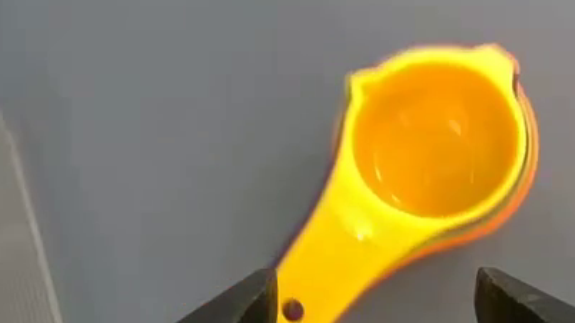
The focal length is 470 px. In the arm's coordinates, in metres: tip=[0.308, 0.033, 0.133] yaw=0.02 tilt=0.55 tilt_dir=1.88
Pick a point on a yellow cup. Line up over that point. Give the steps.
Yellow cup: pixel (439, 140)
Going straight down, the gripper lands at: (414, 298)
Gap right in the picture ≈ 0.014 m
Gap up in the picture ≈ 0.067 m
Picture right, in the arm's axes = (cos(yaw), sin(yaw)) = (cos(0.02), sin(0.02)) = (1.000, 0.020)
Picture up, in the arm's axes = (-sin(yaw), cos(yaw)) = (-0.020, 1.000)
Move = gap right · picture right + gap up · picture up = 0.014 · (1.000, 0.020) + 0.067 · (-0.020, 1.000) = (0.013, 0.067) m
Target = tip + move = (0.308, 0.033) + (0.013, 0.067) = (0.321, 0.100) m
Distance to move = √(0.013² + 0.067²) = 0.068 m
Lined up already (within 0.02 m)? 0.068 ≥ 0.02, so no
